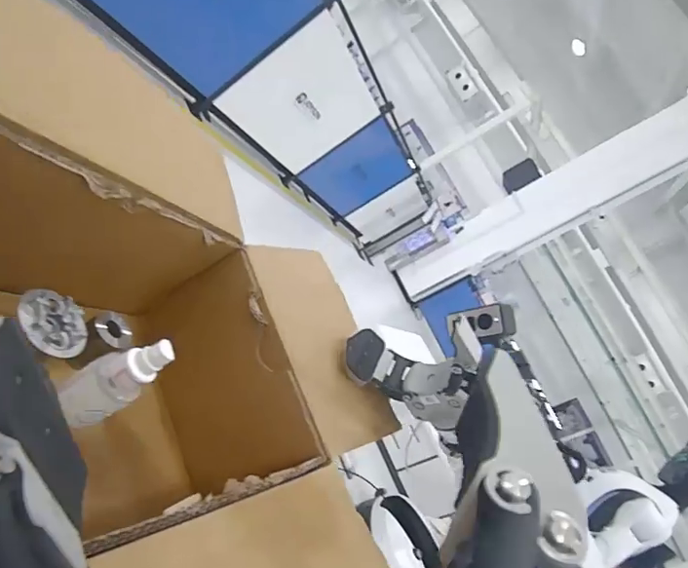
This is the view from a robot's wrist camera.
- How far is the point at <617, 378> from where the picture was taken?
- The point at <617, 378> lies at roughly 260.5 inches from the camera.
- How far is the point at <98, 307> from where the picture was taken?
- The point at <98, 307> lies at roughly 16.8 inches from the camera.
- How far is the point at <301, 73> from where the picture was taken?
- The point at <301, 73> lies at roughly 124.7 inches from the camera.
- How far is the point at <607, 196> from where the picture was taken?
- The point at <607, 196> lies at roughly 200.0 inches from the camera.
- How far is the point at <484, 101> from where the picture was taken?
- The point at <484, 101> lies at roughly 250.9 inches from the camera.
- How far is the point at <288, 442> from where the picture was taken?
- The point at <288, 442> lies at roughly 15.2 inches from the camera.
